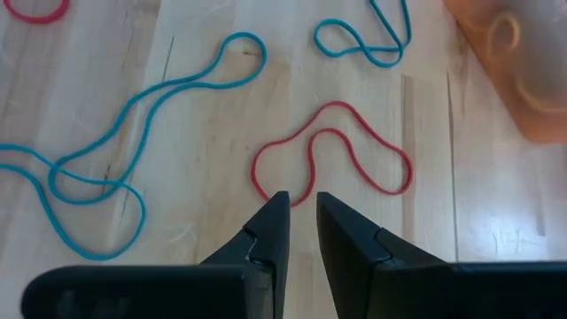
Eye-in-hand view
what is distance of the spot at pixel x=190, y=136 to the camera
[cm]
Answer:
It's 17.1 cm away.
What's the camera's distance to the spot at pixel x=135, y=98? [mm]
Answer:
I'd say 167 mm.
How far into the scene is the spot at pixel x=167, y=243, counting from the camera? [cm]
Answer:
Close to 15.7 cm.
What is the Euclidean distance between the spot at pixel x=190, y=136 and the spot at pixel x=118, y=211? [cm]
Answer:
Straight line: 5.6 cm.
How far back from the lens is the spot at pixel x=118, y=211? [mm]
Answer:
Around 154 mm.
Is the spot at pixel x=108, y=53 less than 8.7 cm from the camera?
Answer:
Nope.
